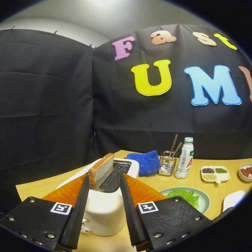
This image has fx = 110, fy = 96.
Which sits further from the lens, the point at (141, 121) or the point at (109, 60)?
The point at (109, 60).
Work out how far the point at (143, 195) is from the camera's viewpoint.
Approx. 8.6 cm.
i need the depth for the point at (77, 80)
Approx. 87.7 cm.
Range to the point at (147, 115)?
Approx. 76.8 cm.
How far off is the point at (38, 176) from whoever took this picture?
Approx. 57.7 cm.
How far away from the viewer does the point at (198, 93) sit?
Approx. 55.4 cm.
